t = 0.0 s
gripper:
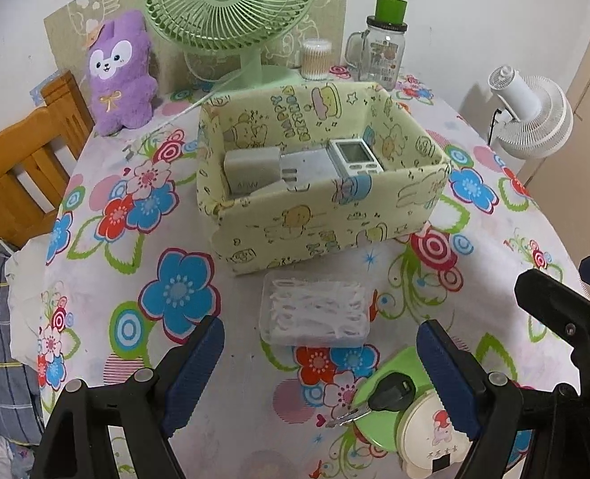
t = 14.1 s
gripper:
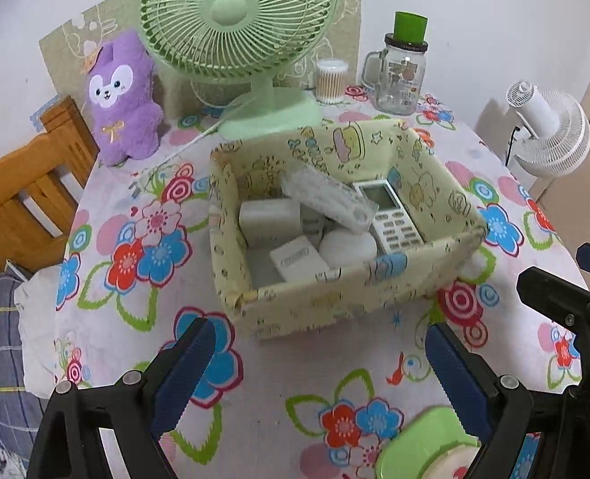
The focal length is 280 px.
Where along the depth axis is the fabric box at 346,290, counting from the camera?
0.162 m.
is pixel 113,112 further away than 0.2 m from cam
Yes.
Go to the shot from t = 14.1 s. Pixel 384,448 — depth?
0.167 m.
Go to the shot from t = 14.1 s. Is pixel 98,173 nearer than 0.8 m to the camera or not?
Yes.
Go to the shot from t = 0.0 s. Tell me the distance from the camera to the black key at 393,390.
0.179 m.
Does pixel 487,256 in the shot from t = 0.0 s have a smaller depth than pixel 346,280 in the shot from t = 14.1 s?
No.
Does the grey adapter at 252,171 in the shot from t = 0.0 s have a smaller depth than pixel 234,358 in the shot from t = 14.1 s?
No.
